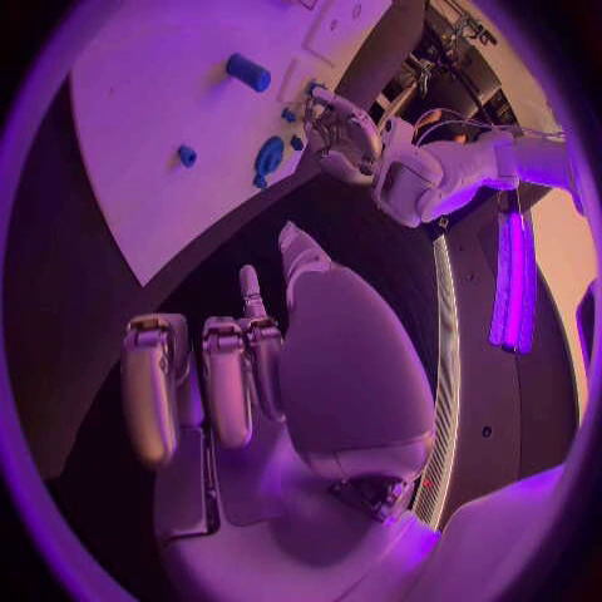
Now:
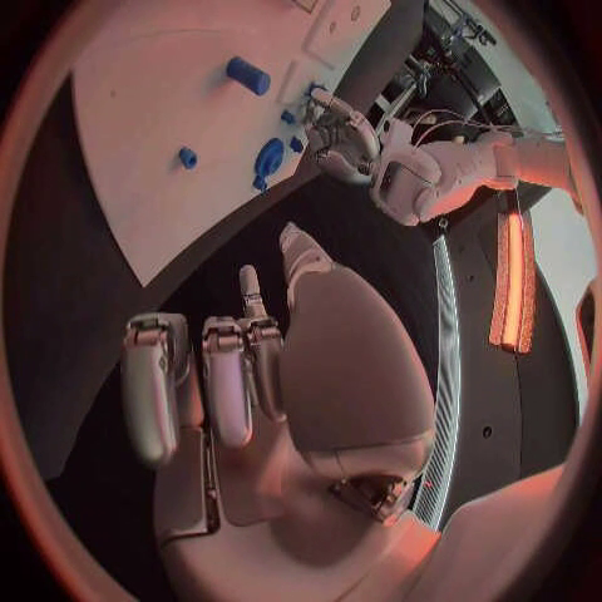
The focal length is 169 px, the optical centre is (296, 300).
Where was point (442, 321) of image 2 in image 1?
[442, 321]
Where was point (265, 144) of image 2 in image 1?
[265, 143]
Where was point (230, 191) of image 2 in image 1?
[229, 189]
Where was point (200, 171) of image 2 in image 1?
[199, 169]
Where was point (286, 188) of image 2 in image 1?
[286, 187]
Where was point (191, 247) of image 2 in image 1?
[190, 246]
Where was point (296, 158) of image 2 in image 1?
[296, 157]
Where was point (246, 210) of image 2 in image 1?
[246, 209]
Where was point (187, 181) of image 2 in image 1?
[186, 179]
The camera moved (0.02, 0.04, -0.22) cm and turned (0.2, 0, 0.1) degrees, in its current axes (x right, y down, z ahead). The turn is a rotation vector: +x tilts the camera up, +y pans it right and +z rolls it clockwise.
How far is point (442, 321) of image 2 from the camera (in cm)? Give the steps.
Same point in image 1: (442, 321)
Lens distortion: too large to triangulate
Depth ≈ 143.5 cm
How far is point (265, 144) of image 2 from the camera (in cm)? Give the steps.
Same point in image 1: (265, 143)
Lens distortion: too large to triangulate
Depth ≈ 21.7 cm
